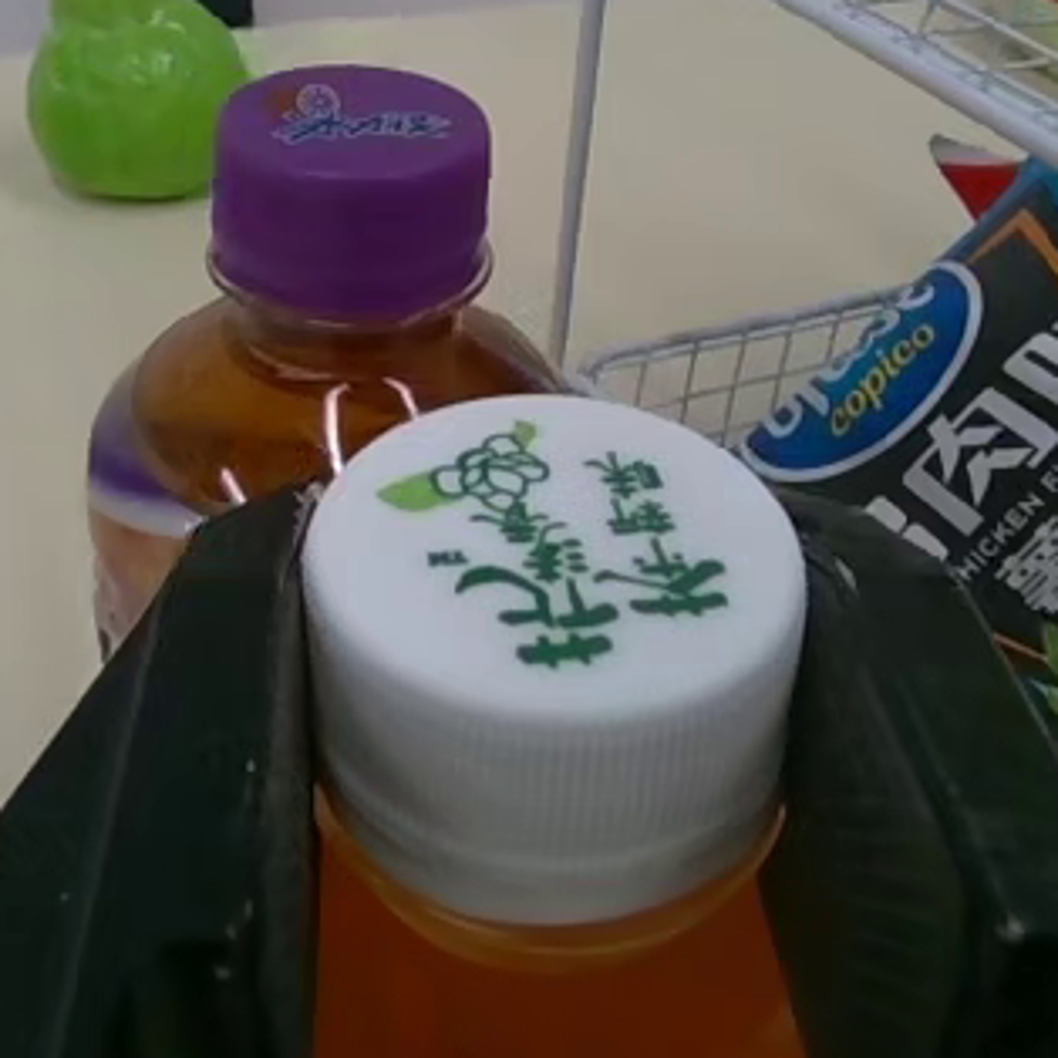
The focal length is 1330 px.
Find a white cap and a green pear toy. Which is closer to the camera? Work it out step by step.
White cap: at (557, 614), depth: about 7.6 cm
Green pear toy: at (122, 58), depth: about 42.1 cm
Compare the depths: 7.6 < 42.1
Answer: white cap
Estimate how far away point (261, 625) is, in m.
0.075
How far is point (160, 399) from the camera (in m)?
0.143
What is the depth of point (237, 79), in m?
0.443
